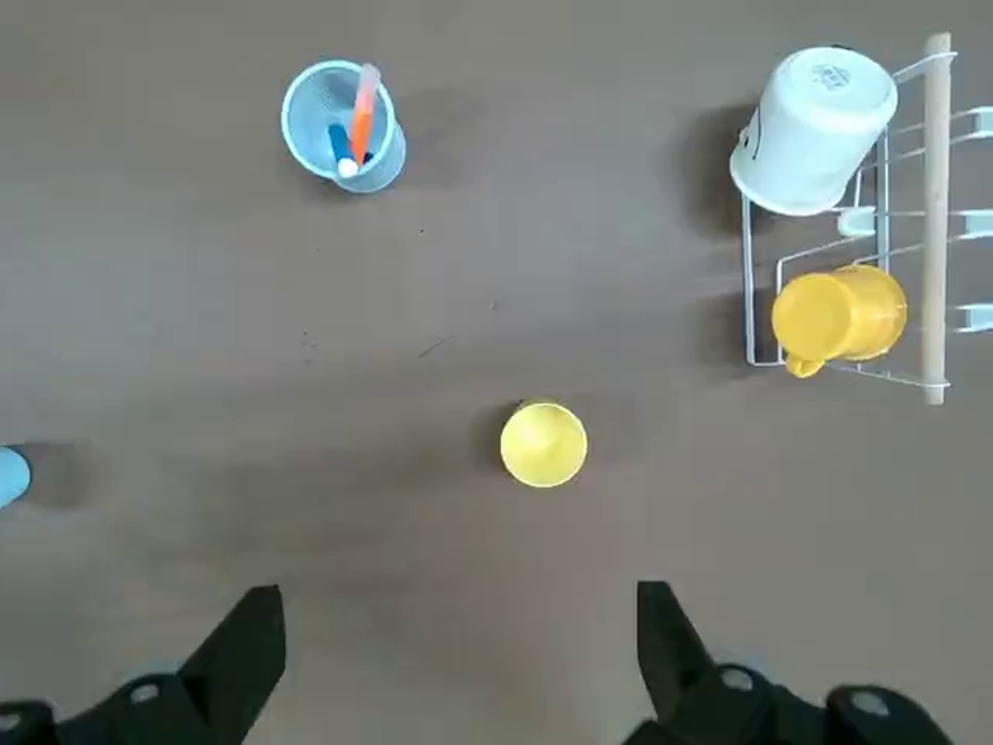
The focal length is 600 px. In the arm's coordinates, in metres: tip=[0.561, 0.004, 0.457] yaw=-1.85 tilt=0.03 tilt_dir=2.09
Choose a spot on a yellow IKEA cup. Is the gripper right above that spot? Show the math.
Yellow IKEA cup: at (843, 314)
Where the gripper would land: (501, 367)
Error right in the image: about 0.250 m
Error up in the image: about 0.058 m
Image right, in the arm's axes = (cos(yaw), sin(yaw)) = (cos(-1.85), sin(-1.85)) = (-0.276, -0.961)
Image up, in the arm's axes = (-sin(yaw), cos(yaw)) = (0.961, -0.276)
Move = error right * image right + error up * image up = 0.250 * (-0.276, -0.961) + 0.058 * (0.961, -0.276) = (-0.013, -0.256) m
Goal = tip + move = (0.561, 0.004) + (-0.013, -0.256) = (0.548, -0.252) m
Length of the move = sqrt((-0.013)^2 + (-0.256)^2) = 0.256 m
Lined up (within 0.02 m)? 0.256 >= 0.02, so no
